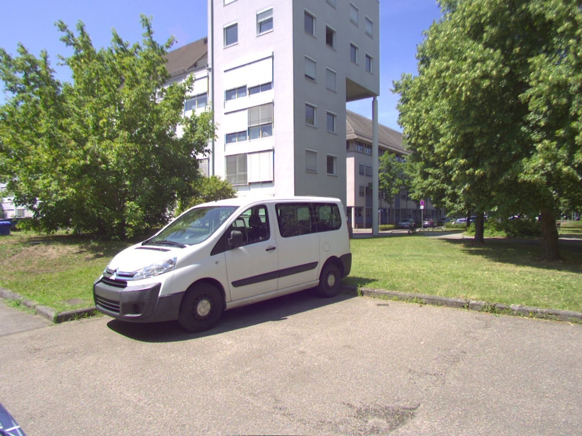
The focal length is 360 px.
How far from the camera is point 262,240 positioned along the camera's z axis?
574cm

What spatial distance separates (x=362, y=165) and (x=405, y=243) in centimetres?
3316

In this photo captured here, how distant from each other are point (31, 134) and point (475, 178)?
16.4 meters

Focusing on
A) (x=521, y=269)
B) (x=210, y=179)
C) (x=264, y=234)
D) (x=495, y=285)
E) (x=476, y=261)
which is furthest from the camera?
(x=210, y=179)

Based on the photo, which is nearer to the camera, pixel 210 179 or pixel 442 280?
pixel 442 280

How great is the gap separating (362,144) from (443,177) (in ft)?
121

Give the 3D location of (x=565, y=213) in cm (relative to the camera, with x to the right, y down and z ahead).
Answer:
(725, -11, 1003)

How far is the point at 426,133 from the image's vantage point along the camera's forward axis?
13313mm

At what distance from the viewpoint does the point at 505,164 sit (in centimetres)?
1050

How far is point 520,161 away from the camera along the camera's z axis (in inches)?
386

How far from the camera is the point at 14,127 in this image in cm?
1314

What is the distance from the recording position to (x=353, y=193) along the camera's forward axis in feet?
166

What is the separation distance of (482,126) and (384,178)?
43.8 meters

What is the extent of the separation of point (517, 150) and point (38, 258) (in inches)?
538

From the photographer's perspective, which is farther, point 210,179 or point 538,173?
point 210,179

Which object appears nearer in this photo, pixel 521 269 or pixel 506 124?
pixel 521 269

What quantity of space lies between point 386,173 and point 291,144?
30655 mm

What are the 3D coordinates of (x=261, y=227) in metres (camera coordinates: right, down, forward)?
(-0.49, 0.16, 5.87)

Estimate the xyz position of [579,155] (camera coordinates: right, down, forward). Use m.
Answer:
(6.44, -1.36, 8.50)

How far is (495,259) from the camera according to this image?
12.4 m

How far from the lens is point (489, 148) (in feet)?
34.3

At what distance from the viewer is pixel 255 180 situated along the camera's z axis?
24.9m

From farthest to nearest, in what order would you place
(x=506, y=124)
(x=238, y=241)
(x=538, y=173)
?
(x=506, y=124) > (x=538, y=173) > (x=238, y=241)
